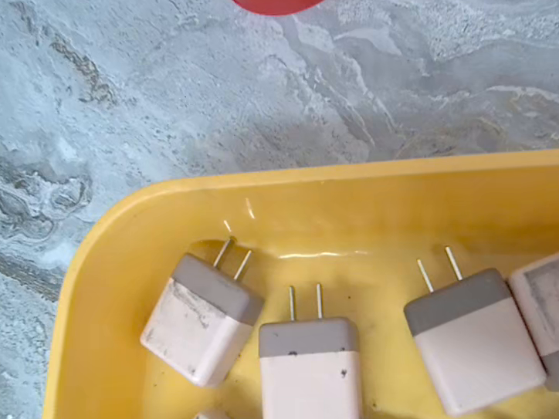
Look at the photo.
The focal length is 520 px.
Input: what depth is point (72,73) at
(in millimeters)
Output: Around 342 millimeters.
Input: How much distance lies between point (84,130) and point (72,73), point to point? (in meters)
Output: approx 0.04 meters
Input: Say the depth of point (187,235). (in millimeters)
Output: Roughly 250 millimeters from the viewpoint.
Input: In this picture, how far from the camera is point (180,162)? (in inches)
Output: 12 inches from the camera.
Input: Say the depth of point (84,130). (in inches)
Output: It's about 13 inches away.
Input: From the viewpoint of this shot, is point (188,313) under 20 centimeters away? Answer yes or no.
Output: No.
